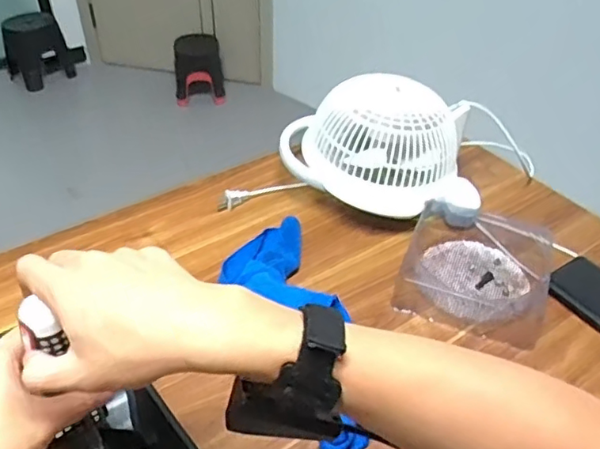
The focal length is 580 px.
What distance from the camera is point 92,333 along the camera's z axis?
1.078 feet

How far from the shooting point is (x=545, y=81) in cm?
107.3

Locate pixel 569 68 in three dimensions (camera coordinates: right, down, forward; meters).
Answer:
(0.460, -0.267, 0.983)

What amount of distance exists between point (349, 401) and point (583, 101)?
0.85 m

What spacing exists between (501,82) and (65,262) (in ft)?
3.66

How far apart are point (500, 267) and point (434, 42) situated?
0.99 m

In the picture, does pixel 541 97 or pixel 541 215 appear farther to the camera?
pixel 541 97

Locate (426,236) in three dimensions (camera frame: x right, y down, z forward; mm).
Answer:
(174, 17, 792)

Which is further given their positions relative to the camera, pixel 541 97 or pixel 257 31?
pixel 257 31

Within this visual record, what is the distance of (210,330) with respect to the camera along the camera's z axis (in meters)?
0.32

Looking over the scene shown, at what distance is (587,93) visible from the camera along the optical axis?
37.43 inches

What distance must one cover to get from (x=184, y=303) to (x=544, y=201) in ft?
2.34

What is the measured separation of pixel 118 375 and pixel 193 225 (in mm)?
475

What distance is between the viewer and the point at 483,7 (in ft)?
4.14

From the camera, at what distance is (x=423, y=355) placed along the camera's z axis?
32.8 centimetres

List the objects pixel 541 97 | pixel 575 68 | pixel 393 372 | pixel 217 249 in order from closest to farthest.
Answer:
pixel 393 372 < pixel 217 249 < pixel 575 68 < pixel 541 97

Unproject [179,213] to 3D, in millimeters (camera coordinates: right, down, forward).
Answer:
(-170, -16, 809)

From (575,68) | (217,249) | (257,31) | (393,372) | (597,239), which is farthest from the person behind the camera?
(257,31)

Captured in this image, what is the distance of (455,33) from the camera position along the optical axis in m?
1.43

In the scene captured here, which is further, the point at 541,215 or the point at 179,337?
the point at 541,215

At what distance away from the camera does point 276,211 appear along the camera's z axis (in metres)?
0.82

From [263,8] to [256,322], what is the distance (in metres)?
2.58

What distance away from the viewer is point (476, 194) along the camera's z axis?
31.27 inches
